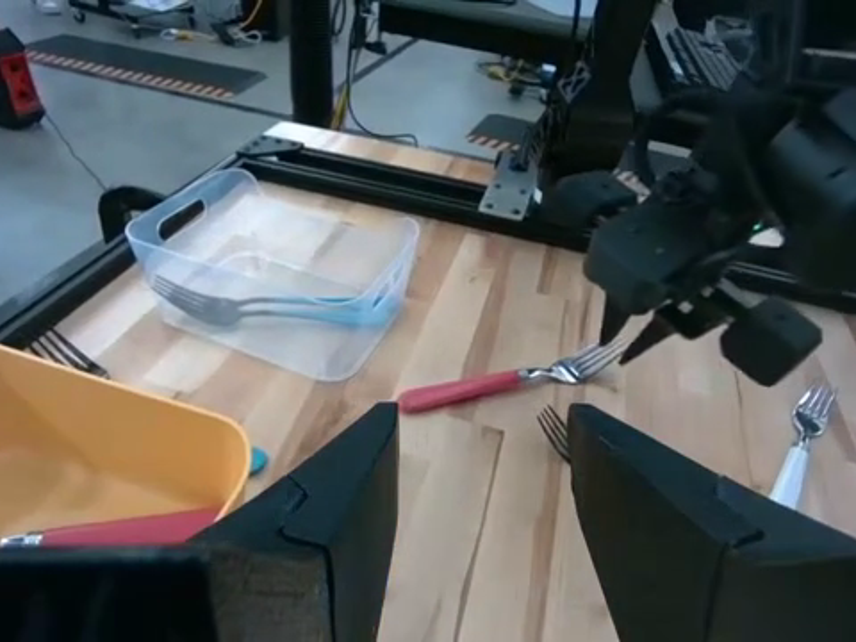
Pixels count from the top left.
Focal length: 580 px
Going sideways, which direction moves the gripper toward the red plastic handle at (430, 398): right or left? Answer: left
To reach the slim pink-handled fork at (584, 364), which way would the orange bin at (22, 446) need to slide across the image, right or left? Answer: right
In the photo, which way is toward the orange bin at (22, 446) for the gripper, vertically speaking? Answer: down
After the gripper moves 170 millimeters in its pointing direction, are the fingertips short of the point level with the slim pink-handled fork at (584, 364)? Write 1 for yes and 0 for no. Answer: 1
